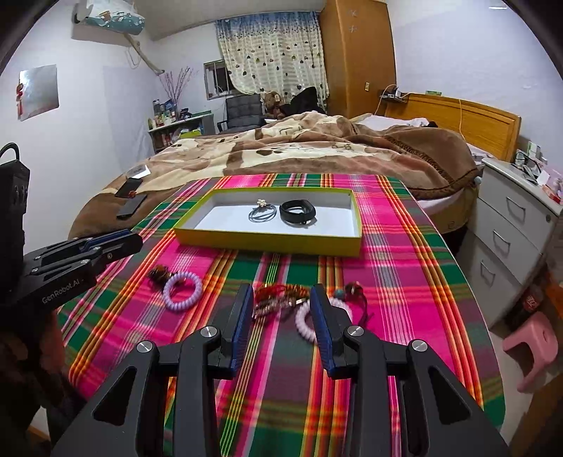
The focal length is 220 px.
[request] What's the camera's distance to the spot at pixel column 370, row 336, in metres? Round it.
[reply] 0.07 metres
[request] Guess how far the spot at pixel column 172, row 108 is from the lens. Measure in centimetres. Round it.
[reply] 219 centimetres
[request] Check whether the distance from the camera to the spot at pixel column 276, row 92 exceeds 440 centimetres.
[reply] No
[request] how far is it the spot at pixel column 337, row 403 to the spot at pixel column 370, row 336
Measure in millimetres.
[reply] 113 millimetres
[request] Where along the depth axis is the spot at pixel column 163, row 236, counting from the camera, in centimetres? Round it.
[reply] 36 centimetres
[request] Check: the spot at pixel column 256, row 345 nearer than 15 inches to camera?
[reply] Yes
